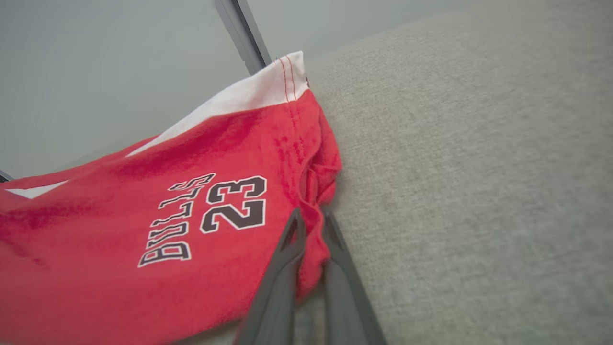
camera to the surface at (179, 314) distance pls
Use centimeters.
8.7cm
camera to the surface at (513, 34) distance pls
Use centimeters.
15.9cm
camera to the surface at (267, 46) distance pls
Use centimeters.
56.3cm
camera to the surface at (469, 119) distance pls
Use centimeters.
11.6cm
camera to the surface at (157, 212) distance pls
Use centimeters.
12.8cm
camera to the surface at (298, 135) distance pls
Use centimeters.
13.2cm
